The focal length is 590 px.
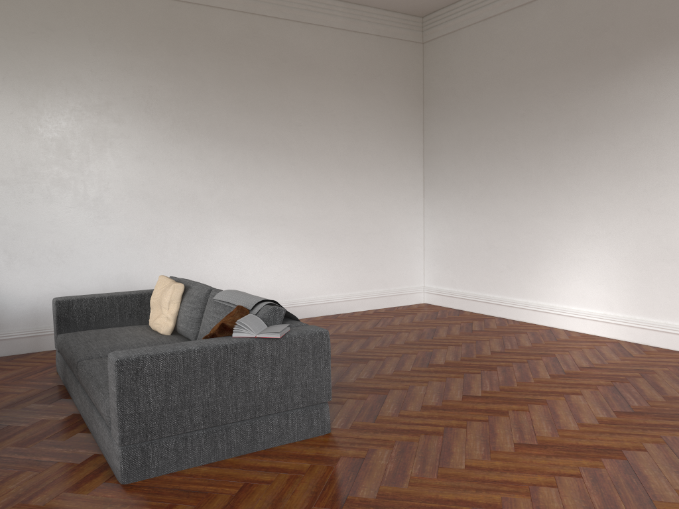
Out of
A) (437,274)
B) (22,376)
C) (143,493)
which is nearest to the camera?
(143,493)

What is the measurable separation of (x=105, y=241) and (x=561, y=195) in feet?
16.2

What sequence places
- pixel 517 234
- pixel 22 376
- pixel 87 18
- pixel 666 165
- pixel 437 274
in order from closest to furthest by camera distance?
1. pixel 22 376
2. pixel 666 165
3. pixel 87 18
4. pixel 517 234
5. pixel 437 274

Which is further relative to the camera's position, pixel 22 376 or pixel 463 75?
pixel 463 75

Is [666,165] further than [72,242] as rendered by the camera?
No

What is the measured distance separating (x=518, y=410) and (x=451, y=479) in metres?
1.18

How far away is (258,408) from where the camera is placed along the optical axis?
3322 mm

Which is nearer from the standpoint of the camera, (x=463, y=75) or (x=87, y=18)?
(x=87, y=18)

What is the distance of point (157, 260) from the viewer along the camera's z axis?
647 cm

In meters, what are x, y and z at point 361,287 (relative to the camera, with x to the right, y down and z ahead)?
(0.29, 0.27, 7.93)

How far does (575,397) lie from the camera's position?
4.19m

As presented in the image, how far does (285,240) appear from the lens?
23.9ft

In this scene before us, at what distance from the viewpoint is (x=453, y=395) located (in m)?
4.28

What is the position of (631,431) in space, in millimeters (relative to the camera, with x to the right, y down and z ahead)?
(1759, 987, 3540)

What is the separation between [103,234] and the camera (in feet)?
20.2

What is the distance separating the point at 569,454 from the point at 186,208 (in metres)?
4.80

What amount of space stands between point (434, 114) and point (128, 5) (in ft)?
13.3

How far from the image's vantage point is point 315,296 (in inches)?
298

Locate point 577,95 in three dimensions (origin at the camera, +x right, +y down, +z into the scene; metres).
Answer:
(2.51, -1.82, 6.19)

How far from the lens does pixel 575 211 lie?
20.7 ft

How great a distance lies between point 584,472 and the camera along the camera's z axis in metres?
3.00

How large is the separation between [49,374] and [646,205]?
566 centimetres

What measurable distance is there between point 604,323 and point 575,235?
0.97m
